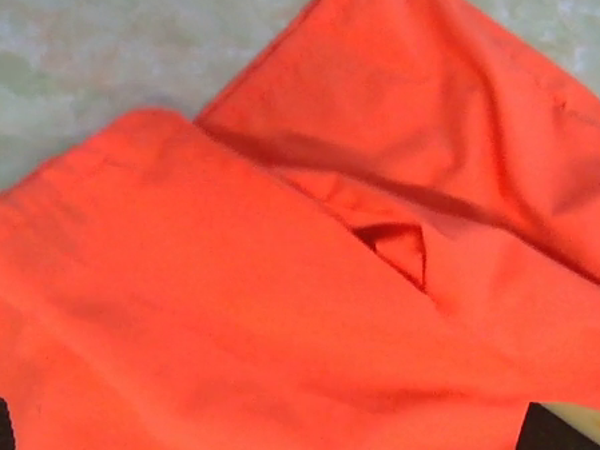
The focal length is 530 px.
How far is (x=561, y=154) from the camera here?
39.1 cm

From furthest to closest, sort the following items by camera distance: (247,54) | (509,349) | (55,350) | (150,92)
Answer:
(247,54) → (150,92) → (509,349) → (55,350)

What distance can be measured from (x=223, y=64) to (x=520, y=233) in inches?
9.34

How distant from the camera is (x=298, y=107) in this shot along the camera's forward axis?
374 millimetres

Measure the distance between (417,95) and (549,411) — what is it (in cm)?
34.0

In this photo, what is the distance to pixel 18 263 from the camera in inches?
11.26

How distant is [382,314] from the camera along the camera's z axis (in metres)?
0.314

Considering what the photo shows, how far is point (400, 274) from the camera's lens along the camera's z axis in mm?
316

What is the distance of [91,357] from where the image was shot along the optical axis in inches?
11.44

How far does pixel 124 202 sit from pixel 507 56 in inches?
12.21

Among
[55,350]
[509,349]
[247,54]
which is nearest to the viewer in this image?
[55,350]

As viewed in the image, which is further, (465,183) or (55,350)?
(465,183)

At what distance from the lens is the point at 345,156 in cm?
37.0

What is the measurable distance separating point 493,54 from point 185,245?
276 mm

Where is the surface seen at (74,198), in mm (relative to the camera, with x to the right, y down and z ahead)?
(-135, -16, 304)

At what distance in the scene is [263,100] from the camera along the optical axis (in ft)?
1.212

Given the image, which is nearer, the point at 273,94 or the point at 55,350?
the point at 55,350

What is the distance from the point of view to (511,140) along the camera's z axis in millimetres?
383

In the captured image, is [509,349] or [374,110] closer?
[509,349]

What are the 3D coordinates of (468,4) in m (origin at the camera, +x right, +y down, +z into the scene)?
(0.132, -0.175, 0.427)

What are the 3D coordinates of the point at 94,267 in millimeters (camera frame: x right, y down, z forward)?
(-120, 25, 296)

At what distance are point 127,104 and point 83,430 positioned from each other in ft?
0.682

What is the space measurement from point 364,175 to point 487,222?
0.090 metres
